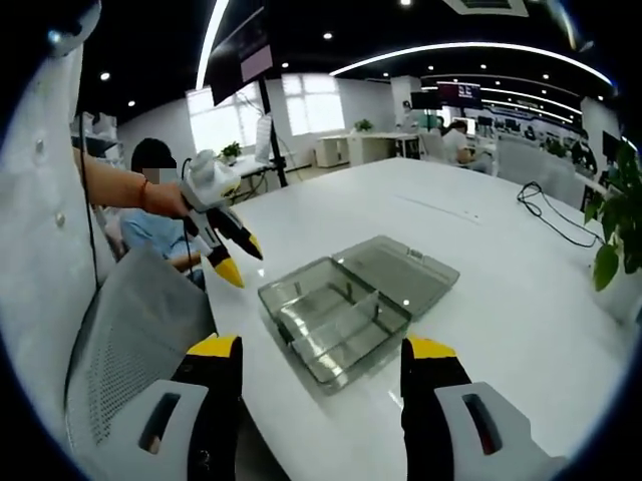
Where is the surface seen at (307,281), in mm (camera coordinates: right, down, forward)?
(-20, 52, 304)

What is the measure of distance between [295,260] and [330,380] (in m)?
0.268

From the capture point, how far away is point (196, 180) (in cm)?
24.0

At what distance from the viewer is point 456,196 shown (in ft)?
1.841

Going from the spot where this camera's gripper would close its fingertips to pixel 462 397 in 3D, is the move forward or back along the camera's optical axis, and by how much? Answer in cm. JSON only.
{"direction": "back", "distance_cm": 8.6}

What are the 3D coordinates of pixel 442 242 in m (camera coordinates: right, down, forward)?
(0.241, -0.007, 0.373)

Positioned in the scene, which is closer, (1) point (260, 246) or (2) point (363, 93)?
(1) point (260, 246)

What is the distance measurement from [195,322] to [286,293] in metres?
0.154

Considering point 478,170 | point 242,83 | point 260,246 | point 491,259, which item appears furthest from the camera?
point 478,170

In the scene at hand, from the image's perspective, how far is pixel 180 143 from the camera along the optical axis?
11.676 feet

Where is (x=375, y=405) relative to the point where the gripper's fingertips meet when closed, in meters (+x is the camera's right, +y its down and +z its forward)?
(0.048, 0.094, 0.033)

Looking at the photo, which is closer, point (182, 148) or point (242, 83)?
point (242, 83)

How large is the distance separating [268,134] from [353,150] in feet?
11.352

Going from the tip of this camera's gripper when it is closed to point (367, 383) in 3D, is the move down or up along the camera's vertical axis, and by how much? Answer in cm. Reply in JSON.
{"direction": "down", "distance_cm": 8.0}

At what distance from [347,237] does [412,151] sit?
4.206m

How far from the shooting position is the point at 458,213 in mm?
463

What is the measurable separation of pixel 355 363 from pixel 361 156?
4.098 m

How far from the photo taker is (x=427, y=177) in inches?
30.15

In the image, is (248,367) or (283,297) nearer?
(248,367)

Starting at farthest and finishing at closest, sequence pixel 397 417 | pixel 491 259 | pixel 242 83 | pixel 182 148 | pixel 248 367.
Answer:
pixel 182 148 → pixel 242 83 → pixel 491 259 → pixel 248 367 → pixel 397 417

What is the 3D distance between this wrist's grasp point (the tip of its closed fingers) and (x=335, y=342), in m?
0.116

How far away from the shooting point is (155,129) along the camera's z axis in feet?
10.310

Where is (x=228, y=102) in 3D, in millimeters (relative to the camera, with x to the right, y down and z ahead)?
(-2156, -3297, 3740)

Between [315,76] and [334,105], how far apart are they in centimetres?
101.8

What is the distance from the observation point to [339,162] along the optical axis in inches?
191.41

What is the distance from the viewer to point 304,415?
0.159 metres

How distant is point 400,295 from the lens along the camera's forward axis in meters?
0.247
